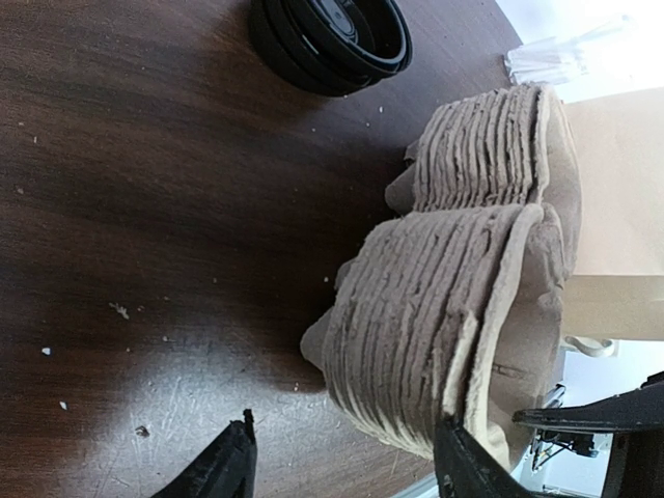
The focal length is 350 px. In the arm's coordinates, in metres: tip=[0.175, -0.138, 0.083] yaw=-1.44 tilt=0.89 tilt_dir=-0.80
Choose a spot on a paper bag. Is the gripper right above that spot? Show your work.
Paper bag: pixel (617, 197)
Going straight down, the gripper lands at: (228, 378)
Offset right in the image ≈ 0.225 m
Offset up in the image ≈ 0.102 m
Image right, in the arm's axes = (cos(yaw), sin(yaw)) = (cos(-1.44), sin(-1.44)) = (0.130, -0.991)
Image up, in the arm's axes = (-sin(yaw), cos(yaw)) = (0.991, 0.130)
Move = offset right × image right + offset up × image up = 0.225 × (0.130, -0.991) + 0.102 × (0.991, 0.130) = (0.130, -0.210) m
New position = tip + move = (0.175, -0.138) + (0.130, -0.210) = (0.305, -0.348) m
Distance to move = √(0.130² + (-0.210)²) = 0.247 m
Lined up (within 0.02 m)? 0.247 ≥ 0.02, so no
